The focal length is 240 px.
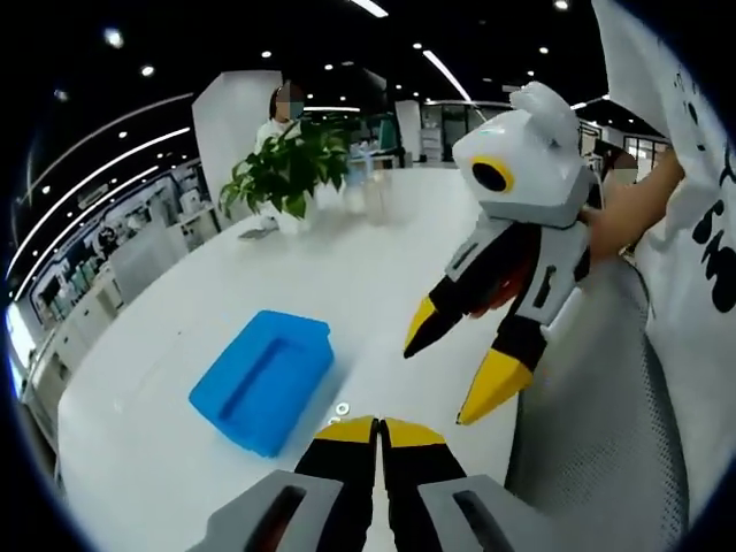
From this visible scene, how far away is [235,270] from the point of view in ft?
1.845

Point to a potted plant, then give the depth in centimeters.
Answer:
(289, 173), 48.4 centimeters

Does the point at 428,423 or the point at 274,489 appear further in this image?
the point at 428,423

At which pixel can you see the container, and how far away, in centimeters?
(265,381), 27.9 centimeters

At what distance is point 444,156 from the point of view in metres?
5.008

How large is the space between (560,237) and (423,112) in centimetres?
622.7

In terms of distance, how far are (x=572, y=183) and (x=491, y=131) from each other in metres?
0.051

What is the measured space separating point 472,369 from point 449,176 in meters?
1.184

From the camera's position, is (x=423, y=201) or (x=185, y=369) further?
(x=423, y=201)

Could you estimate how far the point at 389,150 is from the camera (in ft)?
5.145

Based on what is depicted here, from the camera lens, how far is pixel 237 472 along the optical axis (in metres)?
0.180

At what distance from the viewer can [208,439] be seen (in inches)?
8.22

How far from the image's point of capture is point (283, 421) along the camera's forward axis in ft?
0.696

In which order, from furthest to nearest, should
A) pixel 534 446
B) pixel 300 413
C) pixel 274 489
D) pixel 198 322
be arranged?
1. pixel 198 322
2. pixel 300 413
3. pixel 534 446
4. pixel 274 489

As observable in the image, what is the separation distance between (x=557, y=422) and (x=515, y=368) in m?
0.177

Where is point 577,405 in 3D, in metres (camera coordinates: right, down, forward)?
(0.207, 0.113, 0.174)

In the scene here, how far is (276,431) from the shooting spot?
20.1cm

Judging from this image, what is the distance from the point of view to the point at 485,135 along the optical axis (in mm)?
101

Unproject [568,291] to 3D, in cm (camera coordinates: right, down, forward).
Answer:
(8.9, -0.3, 9.0)
